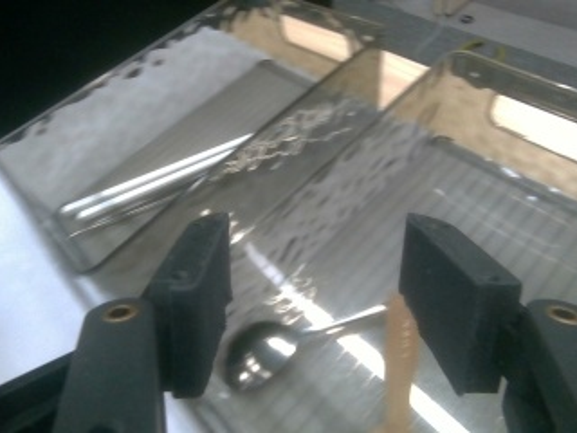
Tell me the distance from the viewpoint to point x=195, y=349. Give it in m. 0.070 meters.
Estimate the camera's range to the spoon at x=265, y=352. Give it in m. 0.233 meters.
Compute the depth of point x=276, y=280 in camera coordinates. Give it in m. 0.255 meters.
